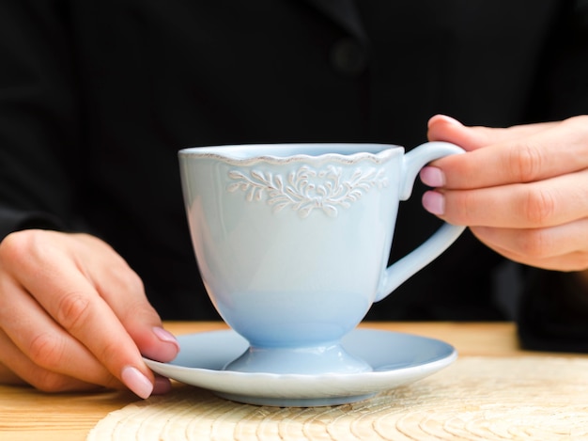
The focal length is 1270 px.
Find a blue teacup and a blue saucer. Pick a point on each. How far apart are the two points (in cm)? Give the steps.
Blue teacup: pixel (301, 244), depth ~ 58.7 cm
Blue saucer: pixel (305, 387), depth ~ 56.4 cm
Gap in the image plane ~ 6.3 cm
Depth gap = 58.7 - 56.4 = 2.3 cm
Total distance = sqrt(gap in the image plane**2 + depth gap**2) = sqrt(6.3**2 + 2.3**2) = 6.7 cm
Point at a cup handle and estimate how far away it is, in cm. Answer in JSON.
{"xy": [438, 237], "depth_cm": 65.2}
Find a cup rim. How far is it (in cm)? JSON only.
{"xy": [295, 152], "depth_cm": 65.1}
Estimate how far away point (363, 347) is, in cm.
68.9
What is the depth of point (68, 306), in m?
0.611
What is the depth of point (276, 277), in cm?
59.4
